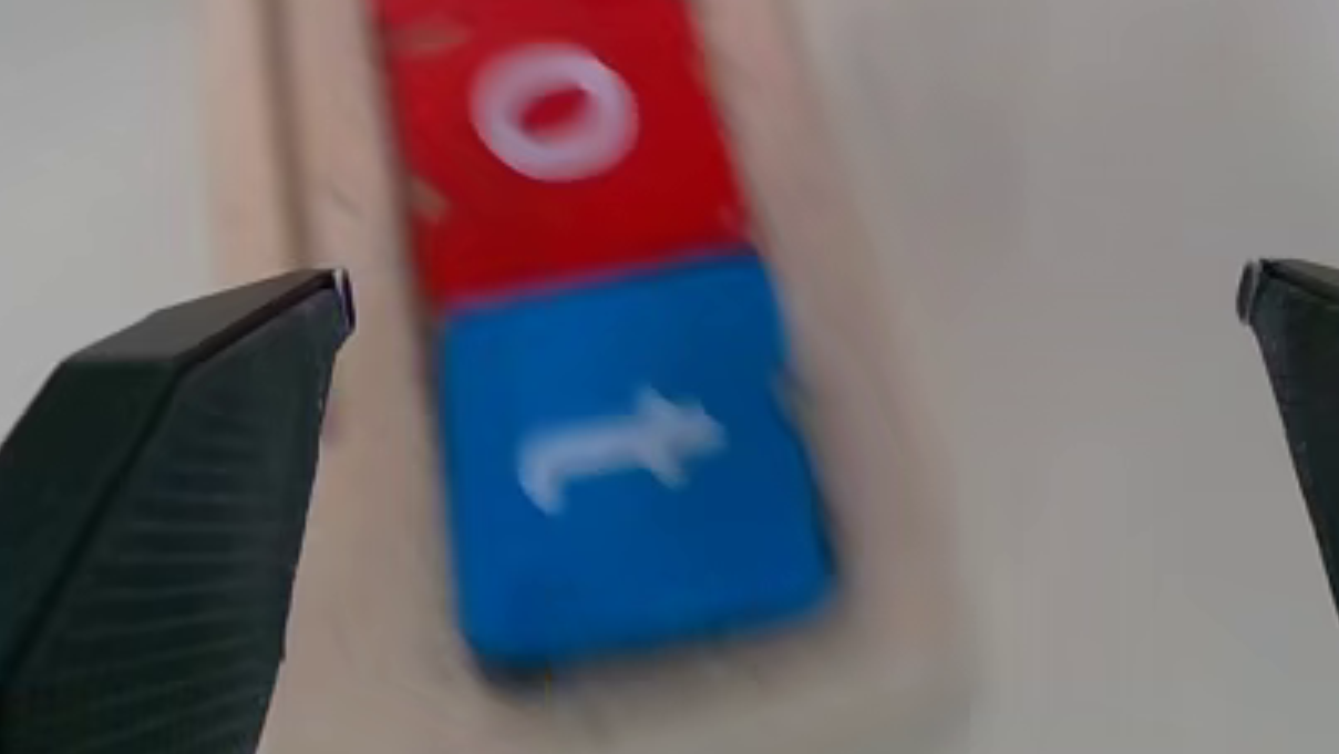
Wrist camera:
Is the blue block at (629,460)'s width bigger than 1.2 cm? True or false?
true
